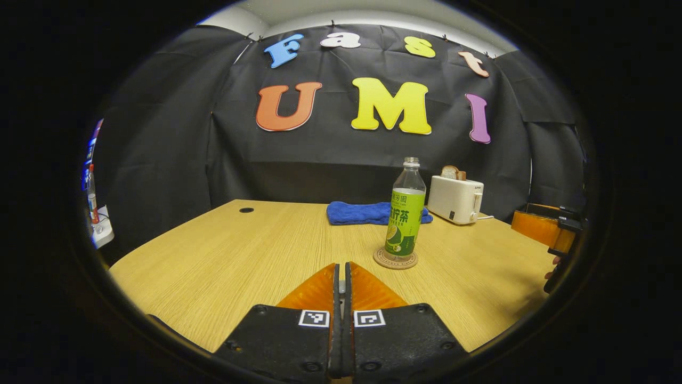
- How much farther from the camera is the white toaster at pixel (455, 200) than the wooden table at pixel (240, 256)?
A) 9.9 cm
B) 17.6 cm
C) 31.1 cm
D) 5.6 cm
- B
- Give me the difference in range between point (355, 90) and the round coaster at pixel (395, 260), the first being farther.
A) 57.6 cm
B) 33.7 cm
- B
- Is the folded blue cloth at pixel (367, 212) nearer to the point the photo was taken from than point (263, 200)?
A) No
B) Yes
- B
